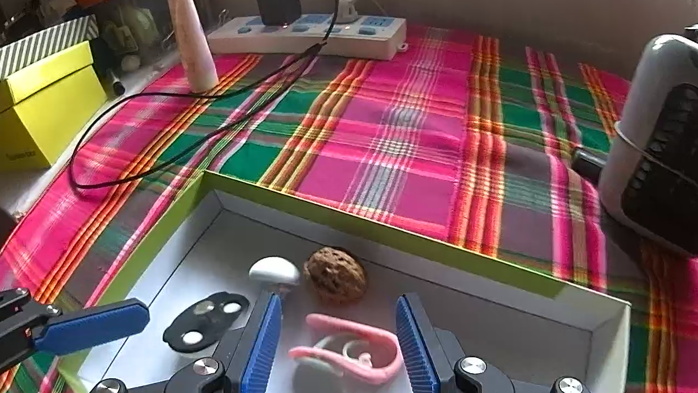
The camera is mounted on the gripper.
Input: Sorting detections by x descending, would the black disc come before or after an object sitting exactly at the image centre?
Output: after
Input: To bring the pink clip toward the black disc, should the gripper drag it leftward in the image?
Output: yes
